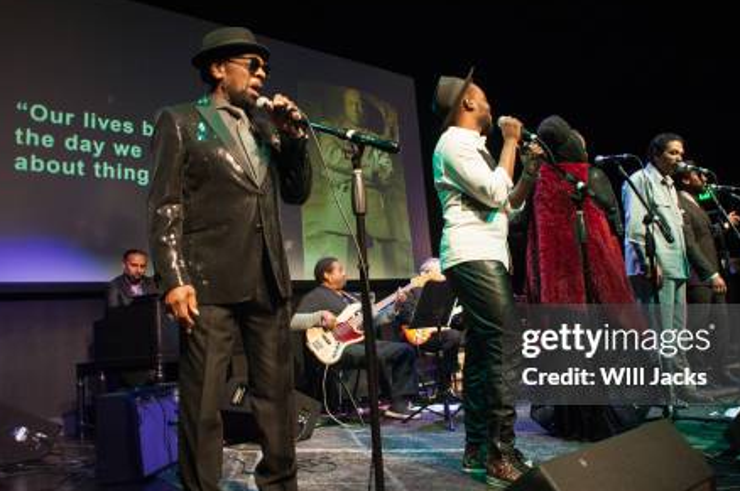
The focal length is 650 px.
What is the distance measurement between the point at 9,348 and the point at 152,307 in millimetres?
1634

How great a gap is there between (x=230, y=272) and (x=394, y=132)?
626 cm

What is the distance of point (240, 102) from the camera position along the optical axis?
2.63 meters

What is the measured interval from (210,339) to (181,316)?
193 millimetres

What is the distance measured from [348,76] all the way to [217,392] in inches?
247

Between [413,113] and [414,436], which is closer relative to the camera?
[414,436]

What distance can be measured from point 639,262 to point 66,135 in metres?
5.04

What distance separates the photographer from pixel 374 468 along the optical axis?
6.98 feet

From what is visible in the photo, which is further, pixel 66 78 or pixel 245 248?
pixel 66 78

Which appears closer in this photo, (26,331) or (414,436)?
(414,436)

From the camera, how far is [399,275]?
319 inches

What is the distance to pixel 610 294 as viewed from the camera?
3.68 metres

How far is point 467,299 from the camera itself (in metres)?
2.98

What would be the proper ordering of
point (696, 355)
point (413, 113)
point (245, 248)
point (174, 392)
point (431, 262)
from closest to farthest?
1. point (245, 248)
2. point (174, 392)
3. point (696, 355)
4. point (431, 262)
5. point (413, 113)

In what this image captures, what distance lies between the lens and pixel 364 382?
6895 mm

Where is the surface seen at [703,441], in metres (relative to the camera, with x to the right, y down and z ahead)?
(1.94, 1.14, 3.68)

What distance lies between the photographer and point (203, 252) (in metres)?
2.44

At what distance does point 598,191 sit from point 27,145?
4.76 metres

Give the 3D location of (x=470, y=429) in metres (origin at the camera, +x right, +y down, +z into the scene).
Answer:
(0.49, 0.89, 3.12)

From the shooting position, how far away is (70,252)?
19.7 feet

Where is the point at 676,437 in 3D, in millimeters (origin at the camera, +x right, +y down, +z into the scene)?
(886, 557, 1832)

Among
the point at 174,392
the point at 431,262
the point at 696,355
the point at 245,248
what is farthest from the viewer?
the point at 431,262

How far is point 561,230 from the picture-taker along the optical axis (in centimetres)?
374
